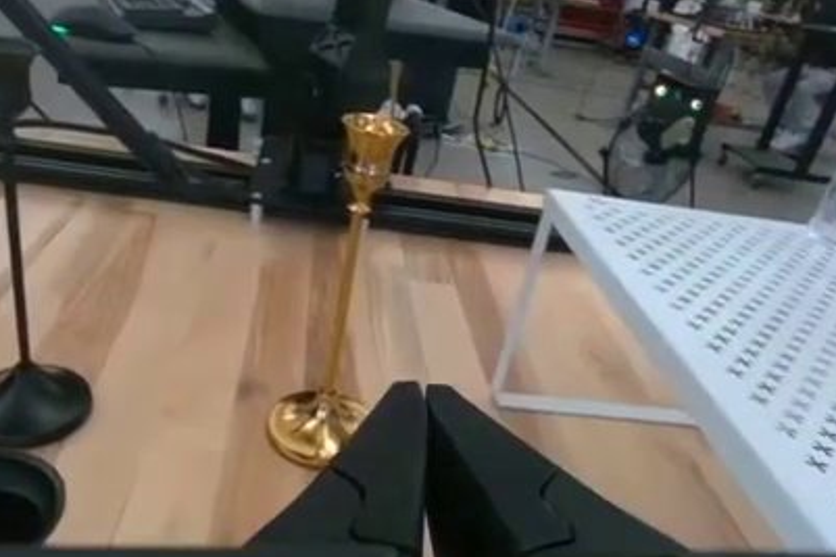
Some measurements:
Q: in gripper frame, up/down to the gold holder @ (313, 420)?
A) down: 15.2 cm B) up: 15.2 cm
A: A
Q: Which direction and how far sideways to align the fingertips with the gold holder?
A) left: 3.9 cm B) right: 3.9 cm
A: A
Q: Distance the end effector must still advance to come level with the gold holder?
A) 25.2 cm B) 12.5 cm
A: A
